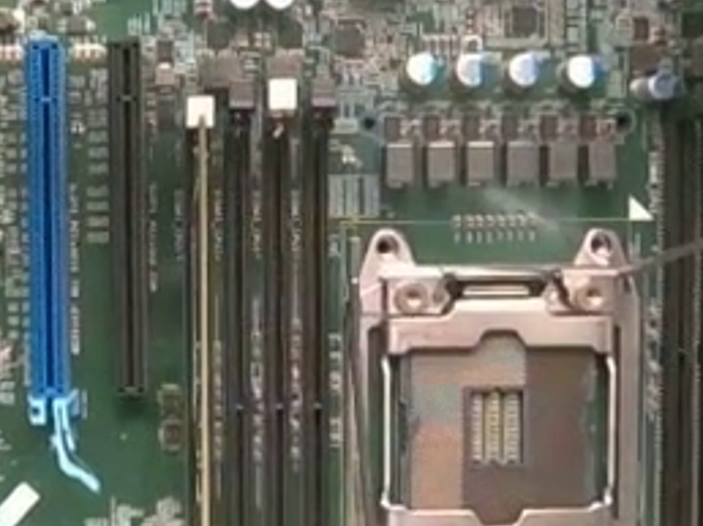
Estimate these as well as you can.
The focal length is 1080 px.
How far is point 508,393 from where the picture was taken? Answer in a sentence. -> Point 508,393 is at a depth of 29.6 centimeters.
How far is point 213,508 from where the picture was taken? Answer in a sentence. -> Point 213,508 is at a depth of 28.3 centimeters.
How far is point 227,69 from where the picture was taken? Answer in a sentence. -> Point 227,69 is at a depth of 27.7 centimeters.
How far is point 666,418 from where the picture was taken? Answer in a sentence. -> Point 666,418 is at a depth of 30.5 centimeters.
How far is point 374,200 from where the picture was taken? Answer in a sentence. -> Point 374,200 is at a depth of 29.1 centimeters.
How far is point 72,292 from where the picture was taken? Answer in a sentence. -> Point 72,292 is at a depth of 27.7 centimeters.
